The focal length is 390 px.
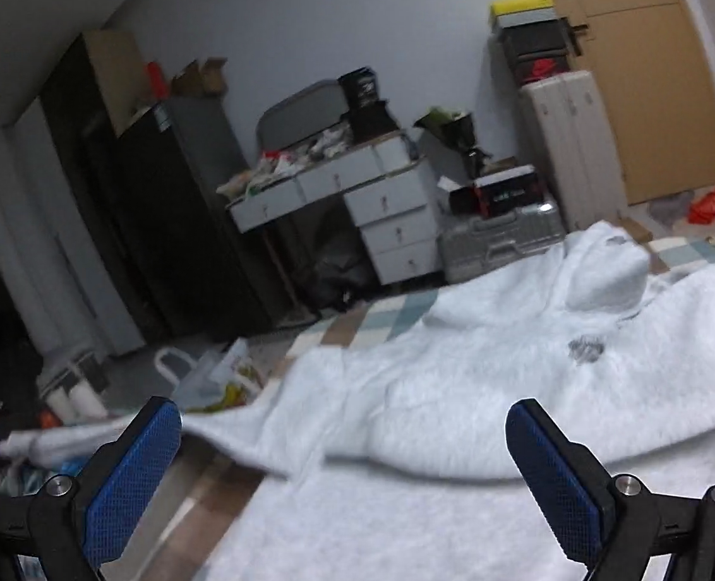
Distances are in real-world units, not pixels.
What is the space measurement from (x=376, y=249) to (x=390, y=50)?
3.423ft

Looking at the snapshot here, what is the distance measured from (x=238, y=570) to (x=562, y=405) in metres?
0.305

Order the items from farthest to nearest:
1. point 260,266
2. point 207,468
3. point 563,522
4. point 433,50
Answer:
point 260,266 > point 433,50 > point 207,468 > point 563,522

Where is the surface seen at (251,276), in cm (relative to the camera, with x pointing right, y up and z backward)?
(-56.2, 7.6, -204.2)

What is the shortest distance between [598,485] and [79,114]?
286.9 cm

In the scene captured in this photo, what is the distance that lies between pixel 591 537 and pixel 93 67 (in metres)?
2.741

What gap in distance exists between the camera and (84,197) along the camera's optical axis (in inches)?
86.84

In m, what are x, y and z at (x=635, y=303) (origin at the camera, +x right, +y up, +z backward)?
(0.317, -0.015, -0.364)

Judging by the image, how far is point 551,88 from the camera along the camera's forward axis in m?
1.168

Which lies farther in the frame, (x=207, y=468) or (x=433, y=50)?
(x=433, y=50)

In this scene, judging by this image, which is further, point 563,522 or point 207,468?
point 207,468

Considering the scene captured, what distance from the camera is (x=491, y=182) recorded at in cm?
124.7

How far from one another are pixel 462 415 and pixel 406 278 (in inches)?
56.55

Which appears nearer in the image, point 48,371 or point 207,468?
point 207,468

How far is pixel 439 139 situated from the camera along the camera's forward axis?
1701 millimetres

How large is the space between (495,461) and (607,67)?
2.043 m

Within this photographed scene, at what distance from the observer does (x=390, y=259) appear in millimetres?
1739

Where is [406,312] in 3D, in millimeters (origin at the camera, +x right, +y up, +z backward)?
(77, -35, -610)

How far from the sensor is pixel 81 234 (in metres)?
2.325

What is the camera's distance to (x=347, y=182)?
1635mm

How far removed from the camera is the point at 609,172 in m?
1.227

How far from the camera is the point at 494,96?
1686 mm

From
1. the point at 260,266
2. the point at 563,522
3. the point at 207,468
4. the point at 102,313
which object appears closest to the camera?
the point at 563,522
